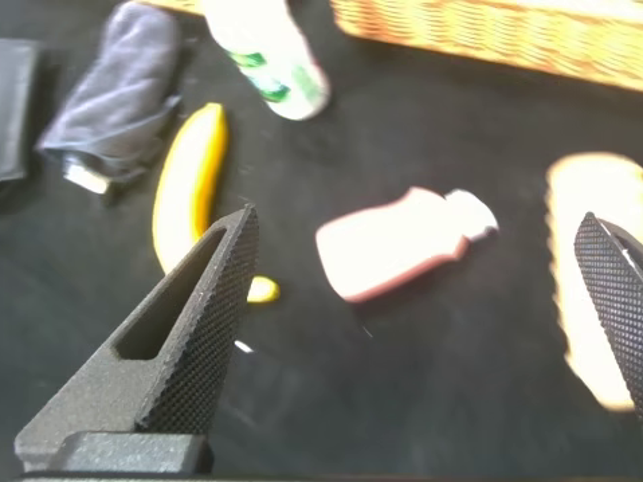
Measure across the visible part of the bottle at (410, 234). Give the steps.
Actual span ≈ 11.3 cm
Edge pixels: (325, 269), (483, 205)
Span in pixels = √((483 - 325)² + (269 - 205)²) = 170 px
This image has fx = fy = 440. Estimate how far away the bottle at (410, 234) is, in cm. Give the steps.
Depth = focal length × actual span / span in pixels = 440 × 11.3 / 170 = 29.2 cm
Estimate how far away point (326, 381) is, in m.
0.299
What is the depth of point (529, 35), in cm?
30.2
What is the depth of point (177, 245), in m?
0.330
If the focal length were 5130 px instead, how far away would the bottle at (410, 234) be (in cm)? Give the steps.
Depth = focal length × actual span / span in pixels = 5130 × 11.3 / 170 = 341.0 cm
